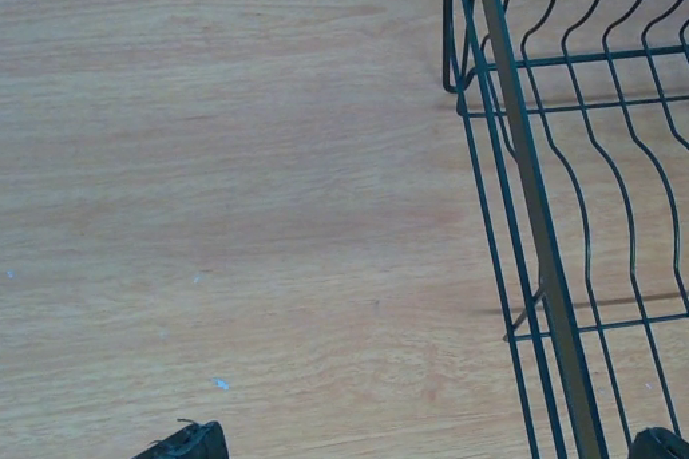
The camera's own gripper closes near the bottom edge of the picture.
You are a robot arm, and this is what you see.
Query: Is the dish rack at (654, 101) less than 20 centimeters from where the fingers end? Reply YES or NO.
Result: NO.
